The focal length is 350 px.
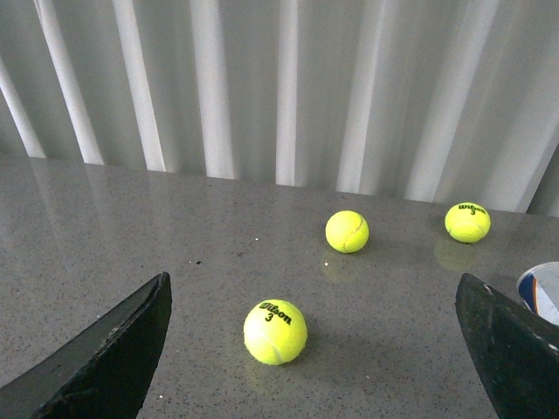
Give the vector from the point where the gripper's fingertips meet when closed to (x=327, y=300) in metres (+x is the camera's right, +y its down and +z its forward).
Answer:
(0.055, 0.094, 0.364)

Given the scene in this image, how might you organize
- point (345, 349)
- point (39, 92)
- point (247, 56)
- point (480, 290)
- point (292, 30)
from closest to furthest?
point (480, 290) → point (345, 349) → point (292, 30) → point (247, 56) → point (39, 92)

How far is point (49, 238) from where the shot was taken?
1.835 ft

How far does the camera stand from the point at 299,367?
378mm

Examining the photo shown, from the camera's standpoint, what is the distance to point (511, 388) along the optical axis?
7.9cm

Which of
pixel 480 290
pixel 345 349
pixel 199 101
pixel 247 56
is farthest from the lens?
pixel 199 101

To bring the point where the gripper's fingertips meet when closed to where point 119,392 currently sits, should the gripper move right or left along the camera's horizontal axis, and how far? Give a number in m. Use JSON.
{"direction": "left", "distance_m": 0.043}

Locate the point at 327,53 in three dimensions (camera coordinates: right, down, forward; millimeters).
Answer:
(84, -284, 612)

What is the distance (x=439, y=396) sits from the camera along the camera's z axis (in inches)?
13.93

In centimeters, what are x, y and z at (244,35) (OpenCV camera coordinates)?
(-6.1, -31.7, 61.3)

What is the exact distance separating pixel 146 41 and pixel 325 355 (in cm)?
61.6

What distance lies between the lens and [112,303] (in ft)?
1.463

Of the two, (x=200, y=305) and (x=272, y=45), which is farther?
(x=272, y=45)

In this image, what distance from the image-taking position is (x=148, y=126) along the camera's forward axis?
0.736 m

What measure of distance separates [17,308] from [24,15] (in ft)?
1.866

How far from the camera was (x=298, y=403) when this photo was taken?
34.3cm

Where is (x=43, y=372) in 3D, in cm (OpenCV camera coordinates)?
(-4.3, 2.9, 6.3)

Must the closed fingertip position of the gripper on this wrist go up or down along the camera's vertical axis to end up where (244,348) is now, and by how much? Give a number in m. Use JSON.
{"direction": "down", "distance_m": 0.131}

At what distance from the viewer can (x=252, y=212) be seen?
2.160 feet

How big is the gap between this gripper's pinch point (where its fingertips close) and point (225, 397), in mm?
298

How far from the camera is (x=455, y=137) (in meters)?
0.634

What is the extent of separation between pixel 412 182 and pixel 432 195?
48 millimetres

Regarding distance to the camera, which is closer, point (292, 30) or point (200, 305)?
point (200, 305)

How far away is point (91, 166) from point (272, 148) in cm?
43.6

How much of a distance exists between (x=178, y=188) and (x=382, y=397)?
1.795ft

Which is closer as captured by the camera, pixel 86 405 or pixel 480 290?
pixel 86 405

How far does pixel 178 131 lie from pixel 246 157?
0.160 m
